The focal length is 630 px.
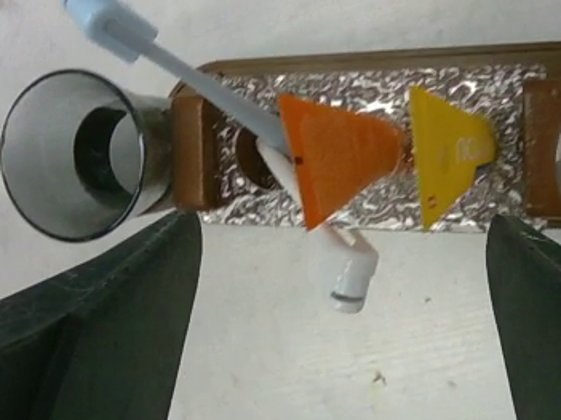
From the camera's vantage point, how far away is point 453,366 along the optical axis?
1.265 ft

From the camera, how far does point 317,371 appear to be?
423 mm

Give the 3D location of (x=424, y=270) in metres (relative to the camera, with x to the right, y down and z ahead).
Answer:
(0.089, 0.037, 0.385)

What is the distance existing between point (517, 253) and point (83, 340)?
78 millimetres

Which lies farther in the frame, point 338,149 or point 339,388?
point 339,388

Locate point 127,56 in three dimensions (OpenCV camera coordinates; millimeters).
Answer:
(-54, -54, 225)

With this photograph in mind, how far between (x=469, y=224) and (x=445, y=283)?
11.0cm

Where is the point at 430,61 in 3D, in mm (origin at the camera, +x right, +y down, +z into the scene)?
(85, -84, 343)

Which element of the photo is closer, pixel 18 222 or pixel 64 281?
pixel 64 281

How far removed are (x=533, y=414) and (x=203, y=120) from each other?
0.764 feet

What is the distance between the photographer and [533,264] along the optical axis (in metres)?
0.108

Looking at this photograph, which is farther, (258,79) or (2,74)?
(2,74)

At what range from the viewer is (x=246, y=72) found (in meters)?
0.385

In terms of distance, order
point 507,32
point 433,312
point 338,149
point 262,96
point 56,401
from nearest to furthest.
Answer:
1. point 56,401
2. point 338,149
3. point 262,96
4. point 507,32
5. point 433,312

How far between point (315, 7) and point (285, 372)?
0.241m

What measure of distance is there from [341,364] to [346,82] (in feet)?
0.660

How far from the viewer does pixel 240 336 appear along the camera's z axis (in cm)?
44.2

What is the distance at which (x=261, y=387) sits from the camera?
440 millimetres

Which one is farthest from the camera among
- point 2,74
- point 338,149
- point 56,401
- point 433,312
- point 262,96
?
point 2,74

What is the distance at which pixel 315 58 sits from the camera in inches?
14.47

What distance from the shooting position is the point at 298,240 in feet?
1.366

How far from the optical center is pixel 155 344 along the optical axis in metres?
0.123
